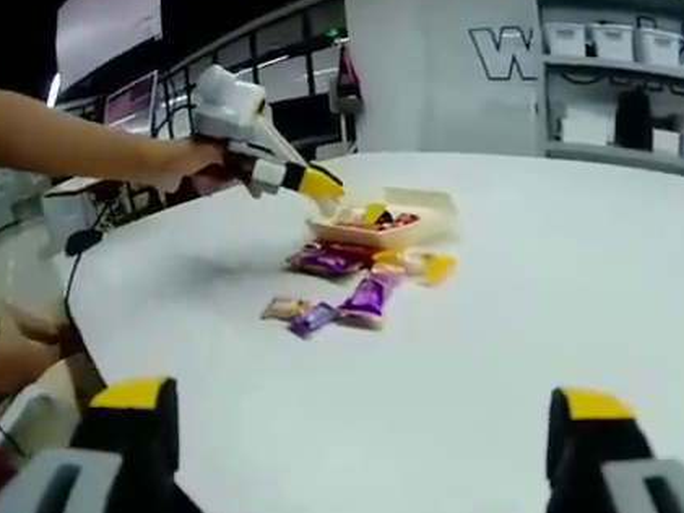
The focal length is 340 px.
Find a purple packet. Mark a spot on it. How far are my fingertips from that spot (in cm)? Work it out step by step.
Where the fingertips would meet: at (386, 369), depth ≈ 12.8 cm
Purple packet: at (319, 317), depth ≈ 26.7 cm
Forward = object depth - fingertip depth = 26.7 - 12.8 = 13.9 cm
Right of the fingertips ≈ -4.3 cm
Down from the fingertips ≈ 1.4 cm
Distance = √(forward² + right² + down²) = √(13.9² + (-4.3)² + 1.4²) = 14.6 cm
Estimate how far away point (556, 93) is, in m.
2.040
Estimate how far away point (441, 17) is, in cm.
231.0
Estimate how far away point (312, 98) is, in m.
3.169
